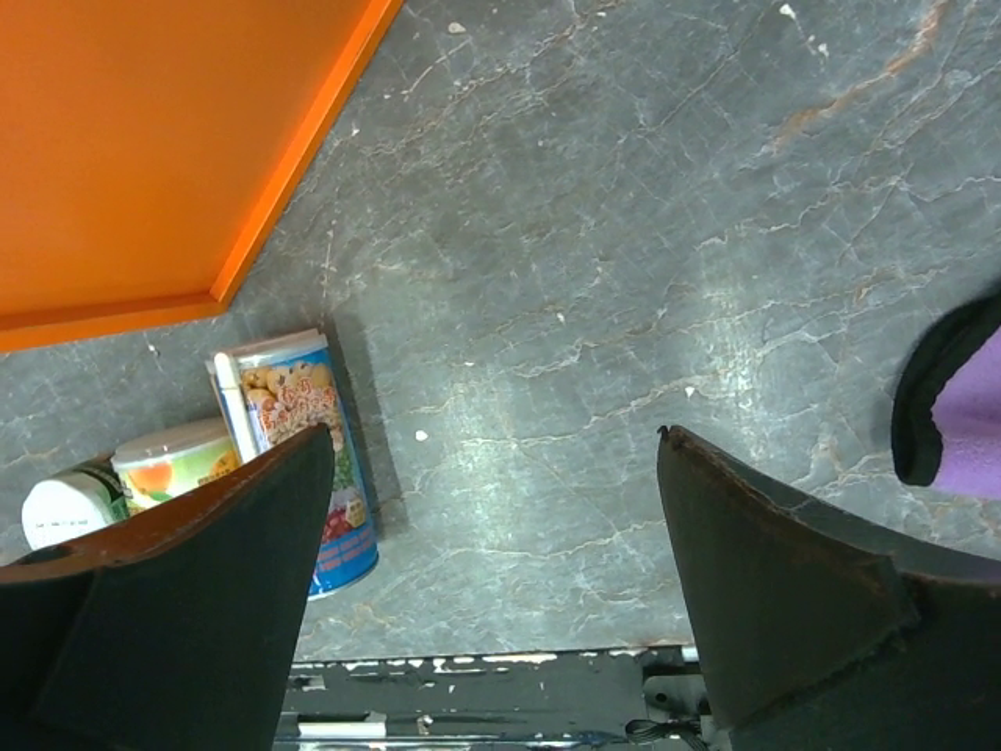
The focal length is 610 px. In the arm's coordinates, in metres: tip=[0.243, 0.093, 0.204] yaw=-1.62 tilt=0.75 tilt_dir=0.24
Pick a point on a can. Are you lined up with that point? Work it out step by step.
Can: pixel (287, 395)
Where the gripper would land if lowered straight down: (585, 348)
Offset right in the image: about -0.150 m
Offset up in the image: about -0.022 m
Image right, in the arm's axes = (cos(yaw), sin(yaw)) = (cos(-1.62), sin(-1.62)) = (-0.049, -0.999)
Image up, in the arm's axes = (-sin(yaw), cos(yaw)) = (0.999, -0.049)
Move = offset right * image right + offset up * image up = -0.150 * (-0.049, -0.999) + (-0.022) * (0.999, -0.049) = (-0.015, 0.151) m
Target = tip + move = (0.243, 0.093) + (-0.015, 0.151) = (0.228, 0.244) m
Distance to move = sqrt((-0.015)^2 + 0.151^2) = 0.152 m
Lined up (within 0.02 m)? 0.152 >= 0.02, so no
